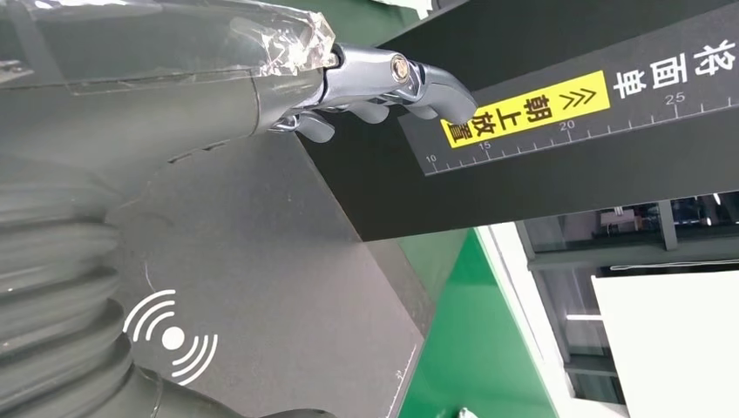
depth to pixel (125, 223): 0.19 m.
